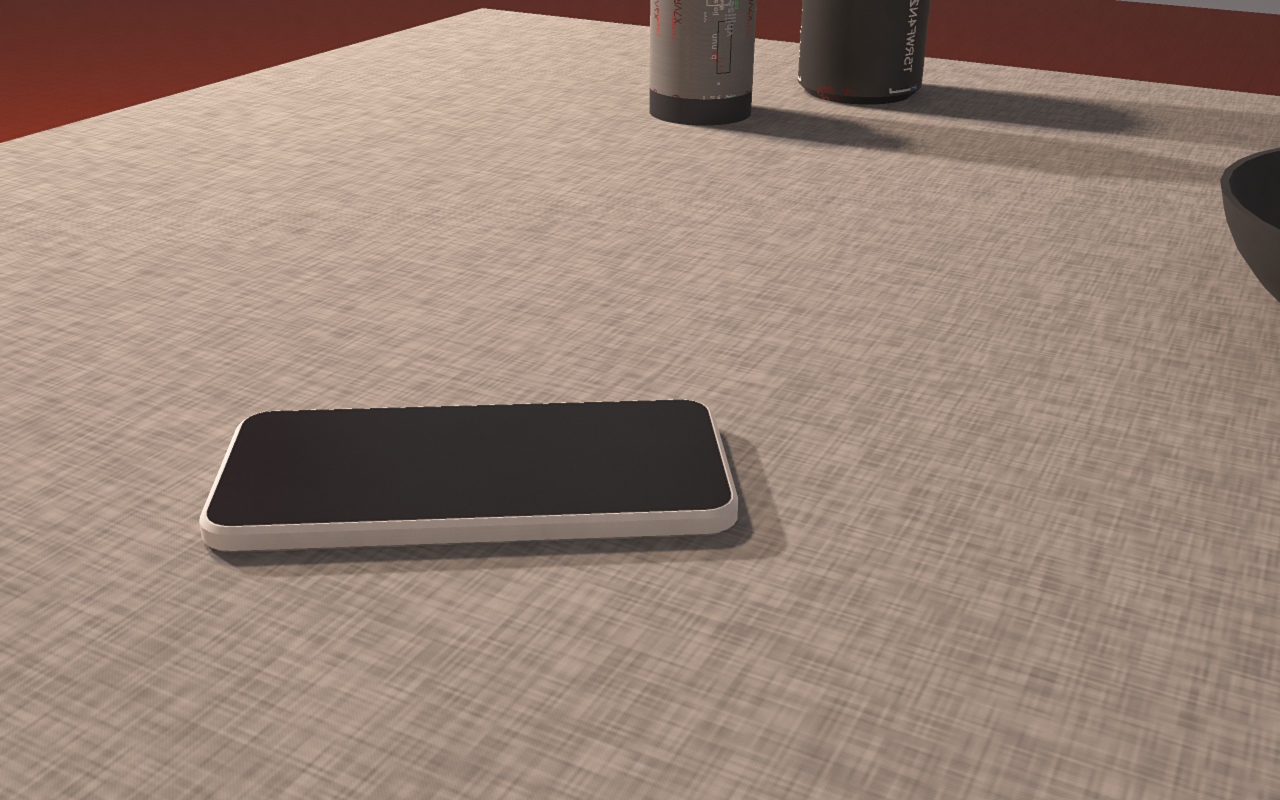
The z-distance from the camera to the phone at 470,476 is three hundred seventy-five millimetres.
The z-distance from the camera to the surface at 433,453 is three hundred eighty-seven millimetres.
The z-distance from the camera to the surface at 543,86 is eight hundred thirty-two millimetres.
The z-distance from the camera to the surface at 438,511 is three hundred fifty-eight millimetres.
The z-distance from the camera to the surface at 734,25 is seven hundred thirty millimetres.
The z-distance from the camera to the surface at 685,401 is four hundred eighteen millimetres.
